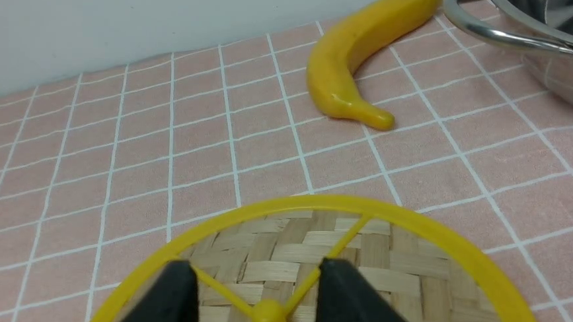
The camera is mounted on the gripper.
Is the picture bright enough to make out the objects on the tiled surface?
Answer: Yes, it is evenly lit
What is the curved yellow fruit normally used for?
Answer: It is normally peeled and eaten as food.
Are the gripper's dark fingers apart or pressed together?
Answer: Apart, with a gap between them
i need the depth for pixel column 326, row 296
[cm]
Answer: 10.4 cm
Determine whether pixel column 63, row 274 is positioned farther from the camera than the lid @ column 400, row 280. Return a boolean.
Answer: true
